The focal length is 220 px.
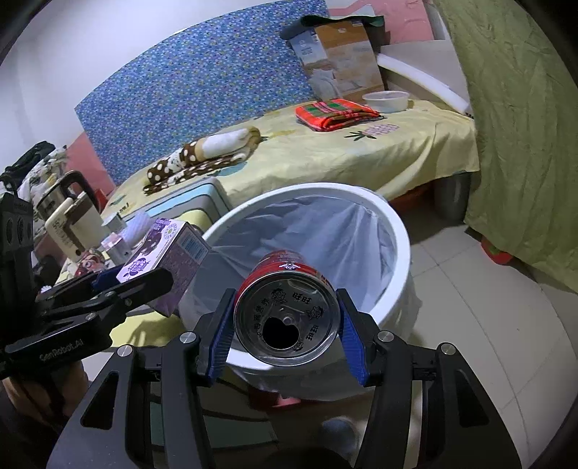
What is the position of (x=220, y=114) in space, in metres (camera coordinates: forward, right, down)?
(1.275, -0.410, -0.828)

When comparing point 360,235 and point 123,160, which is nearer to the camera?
point 360,235

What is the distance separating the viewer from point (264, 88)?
1.212 m

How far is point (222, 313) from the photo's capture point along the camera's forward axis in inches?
3.63

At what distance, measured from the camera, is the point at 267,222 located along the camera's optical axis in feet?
1.063

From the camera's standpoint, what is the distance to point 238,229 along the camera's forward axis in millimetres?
310

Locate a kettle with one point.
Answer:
[69,202]

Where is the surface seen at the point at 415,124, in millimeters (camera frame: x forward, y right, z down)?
(586, 455, -392)

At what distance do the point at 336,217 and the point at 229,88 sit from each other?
53.67 inches

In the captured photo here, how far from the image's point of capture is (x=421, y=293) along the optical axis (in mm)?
618

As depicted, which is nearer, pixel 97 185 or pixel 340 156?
pixel 340 156

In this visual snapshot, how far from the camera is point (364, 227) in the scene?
25.2cm

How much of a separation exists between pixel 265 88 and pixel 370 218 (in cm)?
138.4

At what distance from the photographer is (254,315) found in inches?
3.92

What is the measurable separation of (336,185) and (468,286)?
678mm

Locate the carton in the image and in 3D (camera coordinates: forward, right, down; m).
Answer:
(170,253), at (0.146, -0.081, 0.010)

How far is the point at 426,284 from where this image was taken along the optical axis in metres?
0.631

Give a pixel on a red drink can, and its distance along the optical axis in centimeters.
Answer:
(285, 307), 10.0 centimeters

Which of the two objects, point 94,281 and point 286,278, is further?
point 94,281

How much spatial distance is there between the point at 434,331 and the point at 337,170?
55.7cm
